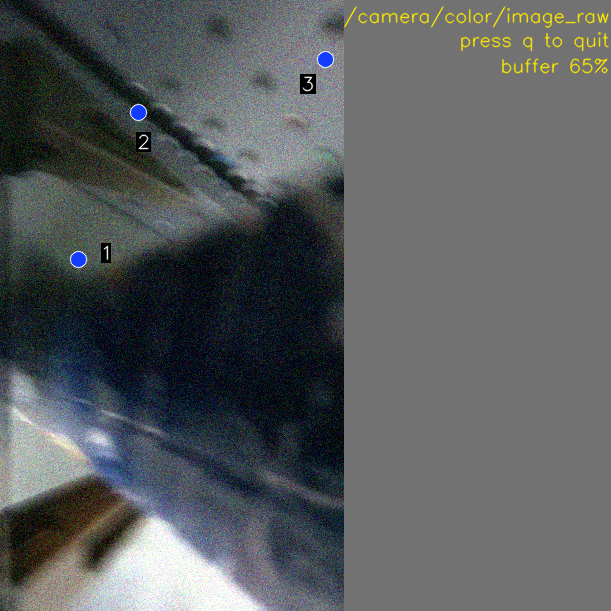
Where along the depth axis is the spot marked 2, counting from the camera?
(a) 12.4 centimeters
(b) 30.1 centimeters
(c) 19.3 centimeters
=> (a)
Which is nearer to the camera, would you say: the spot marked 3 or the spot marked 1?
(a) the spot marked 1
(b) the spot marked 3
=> (b)
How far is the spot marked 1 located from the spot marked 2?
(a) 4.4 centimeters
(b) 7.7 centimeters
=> (b)
